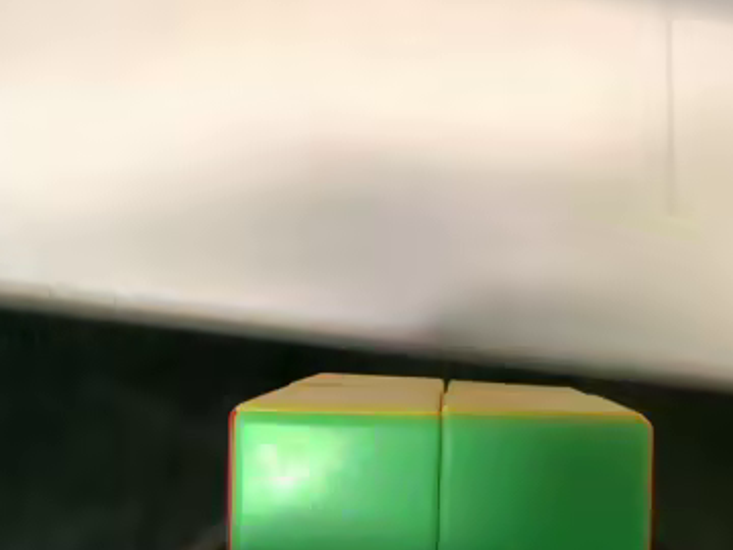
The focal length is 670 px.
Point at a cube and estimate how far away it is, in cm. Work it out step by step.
Position in the image: (546, 451)
Opposite edges: (439, 504), (649, 511)
Span in pixels = √((649 - 439)² + (511 - 504)²) = 210 px
True span ≈ 2.3 cm
Depth = focal length × true span / span in pixels = 670 × 2.3 / 210 = 7.3 cm
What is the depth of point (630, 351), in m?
0.206
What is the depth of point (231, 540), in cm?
7.6
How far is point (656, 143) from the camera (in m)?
0.232
